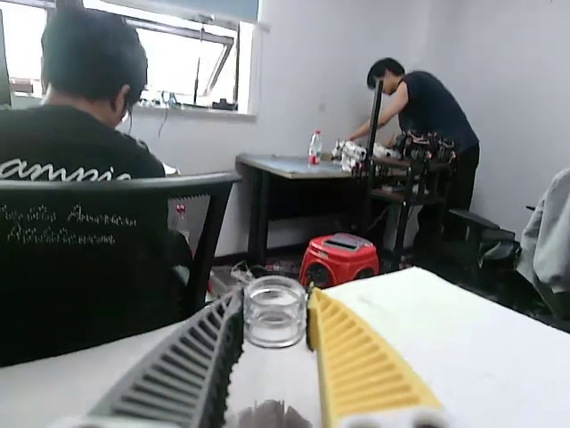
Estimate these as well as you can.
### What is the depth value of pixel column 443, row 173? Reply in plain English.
Depth: 6.5 feet.

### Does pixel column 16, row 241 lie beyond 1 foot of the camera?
Yes

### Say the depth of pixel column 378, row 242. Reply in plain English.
That's 7.0 feet.

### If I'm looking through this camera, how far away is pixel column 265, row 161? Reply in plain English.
Maybe 6.9 feet.

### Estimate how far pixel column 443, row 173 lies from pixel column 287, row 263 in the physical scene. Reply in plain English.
The distance is about 3.1 feet.

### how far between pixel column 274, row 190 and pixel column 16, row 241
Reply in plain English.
About 5.7 feet apart.

